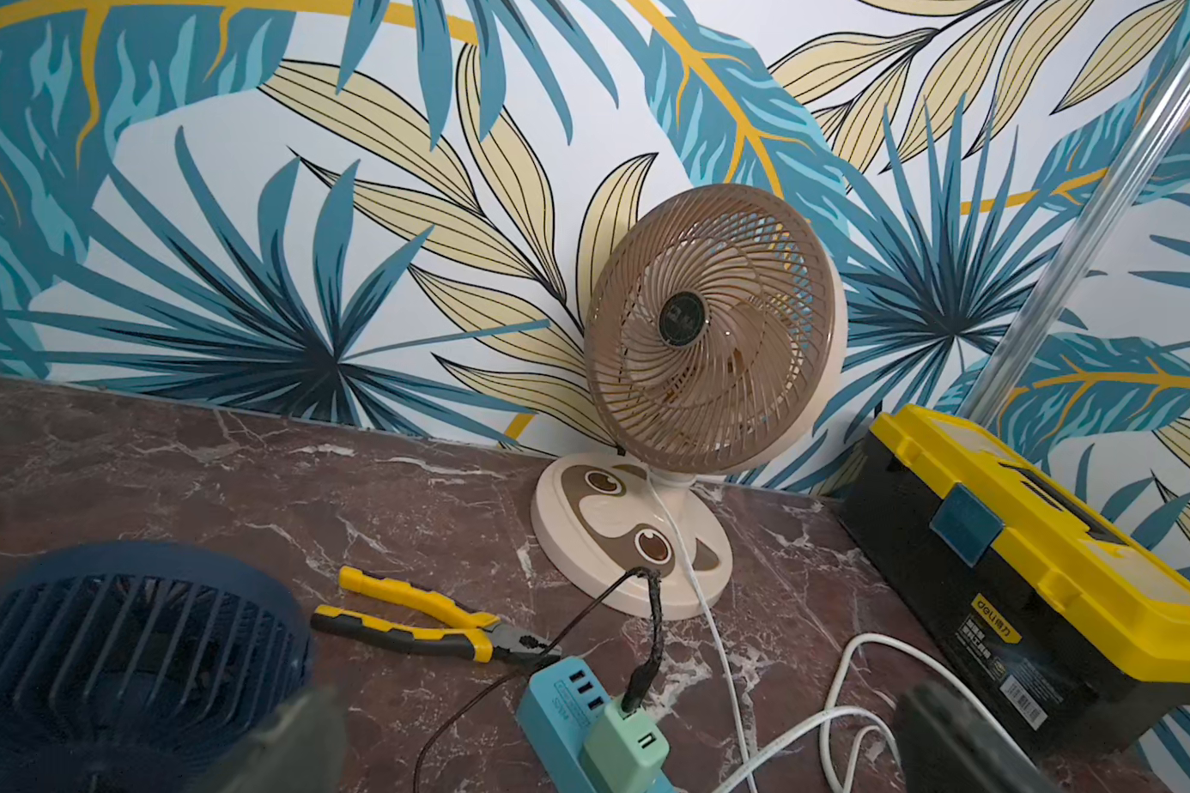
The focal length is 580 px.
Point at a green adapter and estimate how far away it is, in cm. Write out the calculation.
Position in the image: (626, 749)
Edge pixels: (597, 789), (648, 715)
Apparent size = √((648 − 597)² + (789 − 715)²) = 90 px
Real size ≈ 5.3 cm
Depth = focal length × real size ÷ apparent size = 580 × 5.3 ÷ 90 = 34.2 cm
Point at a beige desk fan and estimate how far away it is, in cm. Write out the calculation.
Position in the image: (717, 323)
Edge pixels: (647, 564), (760, 190)
Apparent size = √((760 − 647)² + (564 − 190)²) = 391 px
Real size ≈ 33.5 cm
Depth = focal length × real size ÷ apparent size = 580 × 33.5 ÷ 391 = 49.7 cm
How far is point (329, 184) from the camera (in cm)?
52.8
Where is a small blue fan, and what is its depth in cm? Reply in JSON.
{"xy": [133, 652], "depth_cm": 22.8}
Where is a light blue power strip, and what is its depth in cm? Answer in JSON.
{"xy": [562, 702], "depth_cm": 38.9}
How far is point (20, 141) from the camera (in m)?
0.454
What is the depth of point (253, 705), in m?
0.245
